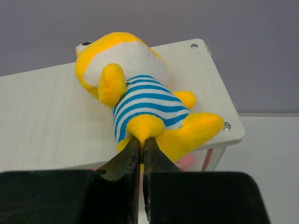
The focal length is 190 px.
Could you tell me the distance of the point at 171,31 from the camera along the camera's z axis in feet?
1.279

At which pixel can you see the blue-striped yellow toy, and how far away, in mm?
(140,100), 154 mm

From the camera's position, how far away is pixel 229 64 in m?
0.449

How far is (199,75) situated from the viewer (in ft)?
0.911

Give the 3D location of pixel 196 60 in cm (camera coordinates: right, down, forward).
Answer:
(7.4, -8.5, 29.6)

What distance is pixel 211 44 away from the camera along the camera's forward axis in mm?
407

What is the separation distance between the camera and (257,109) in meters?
0.592

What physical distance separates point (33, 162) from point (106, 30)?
0.989 ft

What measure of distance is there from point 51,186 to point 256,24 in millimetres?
440

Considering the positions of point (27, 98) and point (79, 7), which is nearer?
point (27, 98)

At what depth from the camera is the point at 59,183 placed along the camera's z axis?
0.108 ft

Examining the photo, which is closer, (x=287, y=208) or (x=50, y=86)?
(x=50, y=86)

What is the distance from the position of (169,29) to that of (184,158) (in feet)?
0.940

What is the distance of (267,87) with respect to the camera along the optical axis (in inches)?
19.93

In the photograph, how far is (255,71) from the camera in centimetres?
46.2

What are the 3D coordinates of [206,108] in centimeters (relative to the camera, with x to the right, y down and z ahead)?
(7.4, -0.6, 24.4)

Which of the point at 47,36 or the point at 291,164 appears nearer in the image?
the point at 47,36

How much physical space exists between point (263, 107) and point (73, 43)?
0.579 m
